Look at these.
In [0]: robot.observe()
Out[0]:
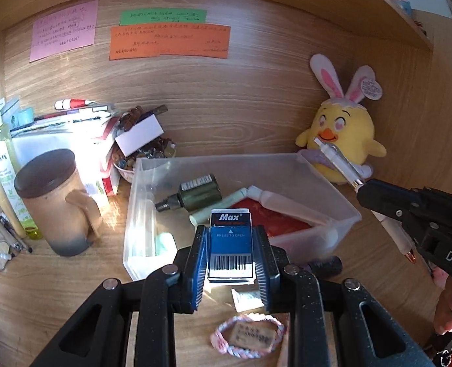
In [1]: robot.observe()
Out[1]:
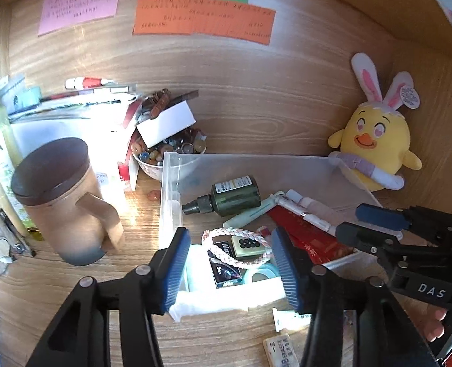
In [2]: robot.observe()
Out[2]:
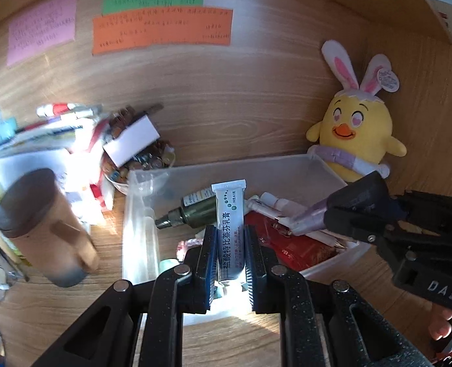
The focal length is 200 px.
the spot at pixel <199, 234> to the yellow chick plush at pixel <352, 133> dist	290 millimeters
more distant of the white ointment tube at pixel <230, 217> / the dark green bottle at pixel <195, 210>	The dark green bottle
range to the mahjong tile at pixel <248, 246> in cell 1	205 millimeters
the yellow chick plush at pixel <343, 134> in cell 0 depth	320 millimeters
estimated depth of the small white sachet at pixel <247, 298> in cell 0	180 millimeters
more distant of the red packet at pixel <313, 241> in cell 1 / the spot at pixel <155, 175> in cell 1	The spot at pixel <155, 175> in cell 1
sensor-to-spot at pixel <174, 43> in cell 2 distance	232 millimeters
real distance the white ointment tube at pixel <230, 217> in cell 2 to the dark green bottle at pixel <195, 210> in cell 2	109 millimeters
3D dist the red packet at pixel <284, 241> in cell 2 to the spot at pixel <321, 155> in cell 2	183 millimeters
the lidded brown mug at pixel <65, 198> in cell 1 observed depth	119 millimeters
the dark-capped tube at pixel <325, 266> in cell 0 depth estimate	201 millimeters
